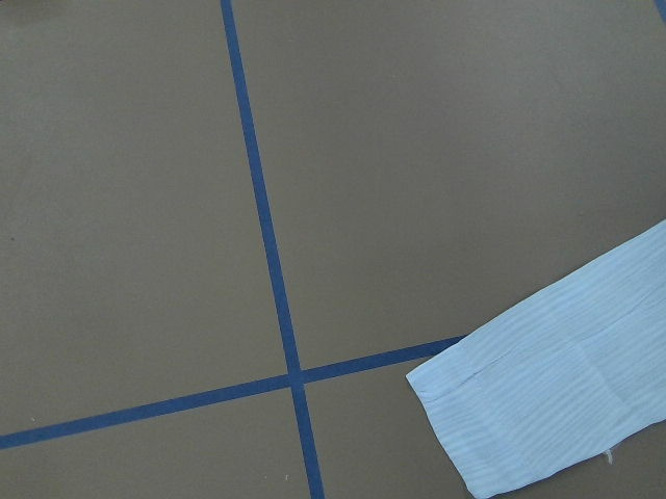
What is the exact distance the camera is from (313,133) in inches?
16.39

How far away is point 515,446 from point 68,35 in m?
0.515

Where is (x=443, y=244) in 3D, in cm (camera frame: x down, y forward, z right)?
(-0.6, 39.3, 9.0)

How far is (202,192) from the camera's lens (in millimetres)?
404

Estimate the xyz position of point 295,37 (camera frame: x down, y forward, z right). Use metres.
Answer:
(-0.195, 0.439, -0.035)

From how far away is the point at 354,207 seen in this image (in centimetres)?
40.1

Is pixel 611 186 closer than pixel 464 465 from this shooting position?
No

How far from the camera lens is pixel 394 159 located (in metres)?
0.410

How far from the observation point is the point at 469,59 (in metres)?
0.432

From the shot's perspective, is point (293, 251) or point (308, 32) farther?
point (308, 32)

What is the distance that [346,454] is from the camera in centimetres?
35.7

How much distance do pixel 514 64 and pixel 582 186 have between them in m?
0.124

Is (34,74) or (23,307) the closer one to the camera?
(23,307)

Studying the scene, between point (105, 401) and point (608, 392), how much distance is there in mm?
379

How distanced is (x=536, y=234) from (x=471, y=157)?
0.272 feet

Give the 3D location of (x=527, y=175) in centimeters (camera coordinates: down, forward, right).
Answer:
(-6.5, 40.6, 16.2)

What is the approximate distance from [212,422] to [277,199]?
182mm

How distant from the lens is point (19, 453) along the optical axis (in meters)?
0.358

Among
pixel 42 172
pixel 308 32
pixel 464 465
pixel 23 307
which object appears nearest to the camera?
pixel 464 465

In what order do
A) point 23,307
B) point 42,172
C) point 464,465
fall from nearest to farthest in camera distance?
point 464,465
point 23,307
point 42,172

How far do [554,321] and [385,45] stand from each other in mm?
278

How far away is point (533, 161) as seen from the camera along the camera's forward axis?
40.9 cm

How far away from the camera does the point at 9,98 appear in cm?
42.7
